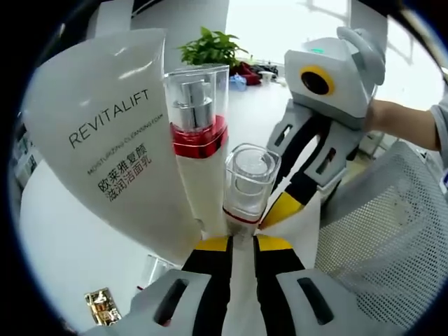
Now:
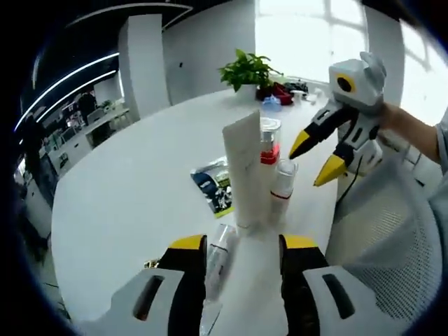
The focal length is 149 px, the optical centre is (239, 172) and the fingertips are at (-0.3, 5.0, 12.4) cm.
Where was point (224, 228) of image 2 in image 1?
[154, 263]
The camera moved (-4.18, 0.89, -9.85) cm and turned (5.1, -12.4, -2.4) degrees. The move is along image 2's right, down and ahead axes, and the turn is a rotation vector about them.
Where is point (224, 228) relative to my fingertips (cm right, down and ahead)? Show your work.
In image 1: (154, 263)
Lens distortion: too large to triangulate
Depth ~ 21.8 cm
Right of the camera ~ -2.3 cm
Down from the camera ~ 8.6 cm
From the fingertips = (right, down, depth) - fingertips = (-2.3, 8.6, 21.8) - (-0.3, 5.0, 12.4) = (-2.0, 3.6, 9.4) cm
Would the fingertips close on that exact spot? no
